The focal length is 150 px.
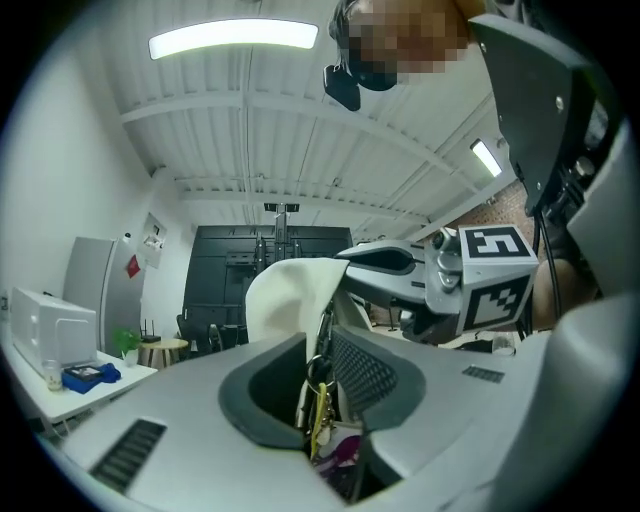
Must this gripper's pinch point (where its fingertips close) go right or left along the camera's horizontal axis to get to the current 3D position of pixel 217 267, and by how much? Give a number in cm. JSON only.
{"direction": "left", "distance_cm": 71.3}

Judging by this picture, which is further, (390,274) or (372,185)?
(372,185)

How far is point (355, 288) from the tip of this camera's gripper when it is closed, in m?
0.060

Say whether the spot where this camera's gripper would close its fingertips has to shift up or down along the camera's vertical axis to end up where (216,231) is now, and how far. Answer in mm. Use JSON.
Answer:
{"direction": "up", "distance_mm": 224}

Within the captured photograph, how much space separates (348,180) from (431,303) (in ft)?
9.285

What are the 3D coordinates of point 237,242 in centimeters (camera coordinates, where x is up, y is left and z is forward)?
(7.9, 60.5, 102.2)

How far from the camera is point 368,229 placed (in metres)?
4.506

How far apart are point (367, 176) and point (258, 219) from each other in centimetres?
255.0

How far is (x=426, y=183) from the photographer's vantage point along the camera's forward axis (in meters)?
2.644

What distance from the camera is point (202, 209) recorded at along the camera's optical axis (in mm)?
2652

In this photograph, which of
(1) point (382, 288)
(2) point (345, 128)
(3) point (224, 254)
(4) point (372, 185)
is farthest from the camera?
(4) point (372, 185)

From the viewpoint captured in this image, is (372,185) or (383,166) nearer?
(383,166)

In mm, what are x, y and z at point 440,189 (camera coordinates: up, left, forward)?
(1485, -2789, 2811)

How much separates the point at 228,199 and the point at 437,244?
2.967 m

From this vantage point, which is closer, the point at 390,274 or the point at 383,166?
the point at 390,274

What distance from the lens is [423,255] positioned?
0.157 metres

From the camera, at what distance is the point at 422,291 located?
125 mm

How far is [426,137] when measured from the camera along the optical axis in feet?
5.543

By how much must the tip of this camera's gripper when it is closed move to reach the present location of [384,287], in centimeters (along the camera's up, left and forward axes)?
(2.0, -5.5, 3.0)

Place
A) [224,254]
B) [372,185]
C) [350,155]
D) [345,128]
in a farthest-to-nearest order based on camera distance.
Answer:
[372,185] → [350,155] → [345,128] → [224,254]

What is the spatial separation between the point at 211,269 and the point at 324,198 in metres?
2.573

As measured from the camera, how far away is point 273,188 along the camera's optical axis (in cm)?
255.4

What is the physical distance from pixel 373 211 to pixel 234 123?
10.260 feet

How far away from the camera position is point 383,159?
2.112 metres

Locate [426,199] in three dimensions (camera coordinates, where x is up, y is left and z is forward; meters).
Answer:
(1.344, -2.644, 3.199)

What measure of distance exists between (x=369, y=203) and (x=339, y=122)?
2.158 meters

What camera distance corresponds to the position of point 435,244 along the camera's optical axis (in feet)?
0.482
